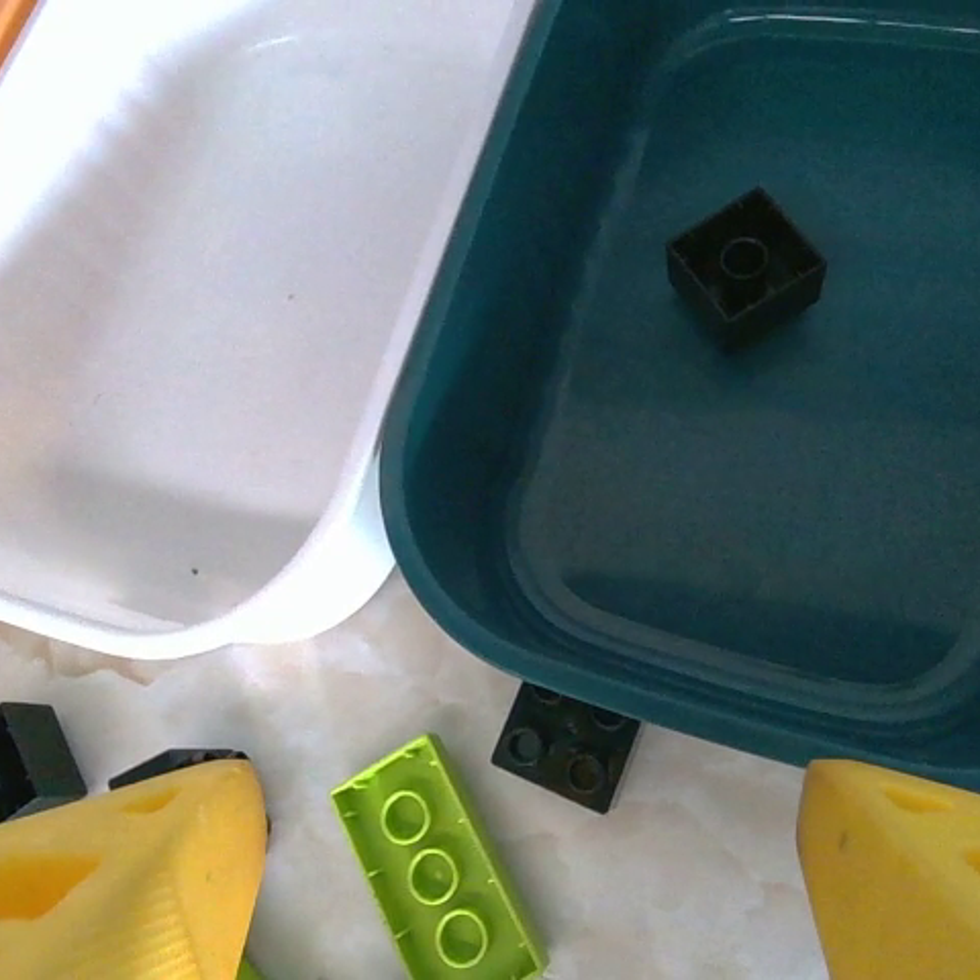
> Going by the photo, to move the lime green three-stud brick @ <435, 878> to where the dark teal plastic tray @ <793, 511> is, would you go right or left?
right
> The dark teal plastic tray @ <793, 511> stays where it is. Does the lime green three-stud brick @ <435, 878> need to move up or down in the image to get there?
up
